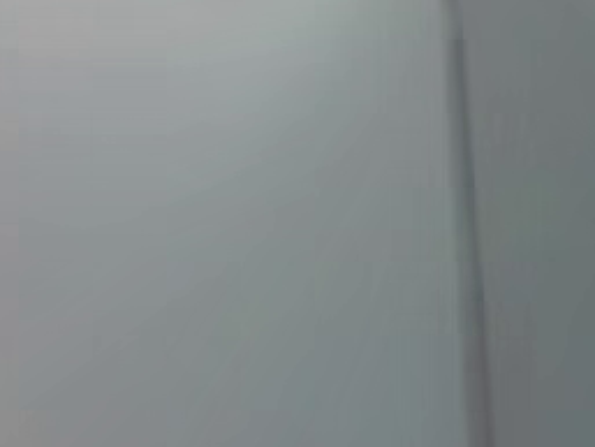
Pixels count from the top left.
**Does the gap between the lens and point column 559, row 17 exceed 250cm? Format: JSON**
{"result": false}

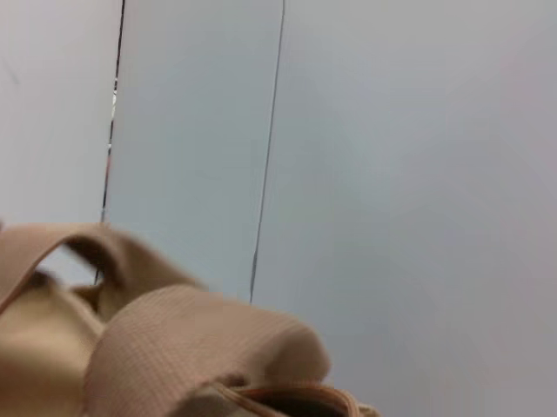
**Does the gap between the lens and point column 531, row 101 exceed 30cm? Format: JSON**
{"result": true}

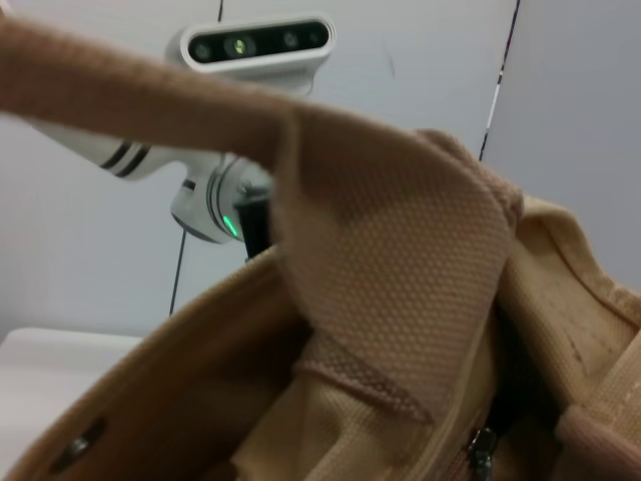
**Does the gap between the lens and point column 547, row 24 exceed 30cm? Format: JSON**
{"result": true}

